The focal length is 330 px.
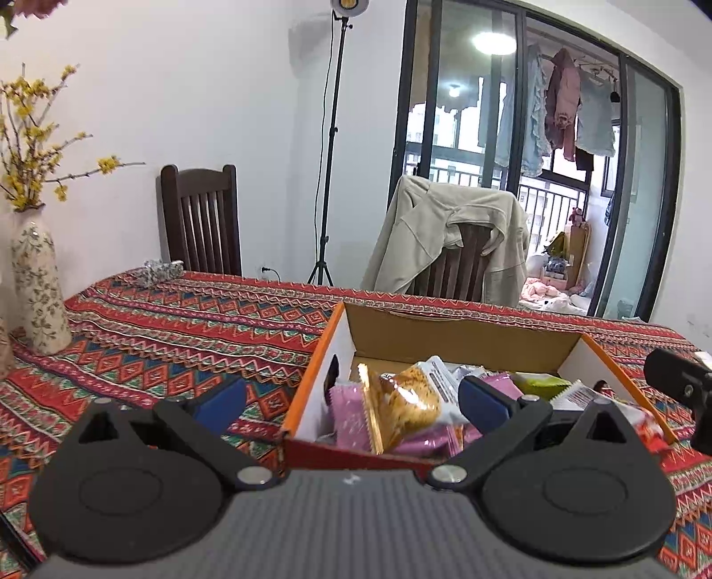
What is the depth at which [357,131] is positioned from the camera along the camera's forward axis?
5.315ft

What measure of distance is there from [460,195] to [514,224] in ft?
0.70

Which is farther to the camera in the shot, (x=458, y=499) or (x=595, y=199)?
(x=595, y=199)

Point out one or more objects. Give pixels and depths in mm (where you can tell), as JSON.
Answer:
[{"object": "open cardboard box", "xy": [445, 330], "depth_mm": 383}, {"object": "floral vase", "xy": [38, 285]}, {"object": "beige jacket", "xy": [445, 236], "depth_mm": 1097}]

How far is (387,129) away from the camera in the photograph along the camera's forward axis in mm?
1687

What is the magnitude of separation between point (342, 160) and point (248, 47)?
2.630 feet

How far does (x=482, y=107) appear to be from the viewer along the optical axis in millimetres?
1737

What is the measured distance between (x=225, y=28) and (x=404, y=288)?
108.9 cm

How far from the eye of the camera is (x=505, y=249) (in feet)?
3.45

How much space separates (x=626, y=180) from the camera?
1647mm

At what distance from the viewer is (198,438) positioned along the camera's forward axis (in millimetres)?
70

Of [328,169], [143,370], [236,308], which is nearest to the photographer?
[143,370]

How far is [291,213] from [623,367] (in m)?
1.70

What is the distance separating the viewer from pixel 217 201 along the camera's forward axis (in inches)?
38.46

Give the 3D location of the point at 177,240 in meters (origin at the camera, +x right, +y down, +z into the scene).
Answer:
(-0.437, -0.140, 0.742)

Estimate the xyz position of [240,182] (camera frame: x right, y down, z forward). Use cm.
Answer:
(-42.5, -43.0, 115.7)

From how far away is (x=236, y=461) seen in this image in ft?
0.21

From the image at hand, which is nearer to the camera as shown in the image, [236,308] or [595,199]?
[236,308]
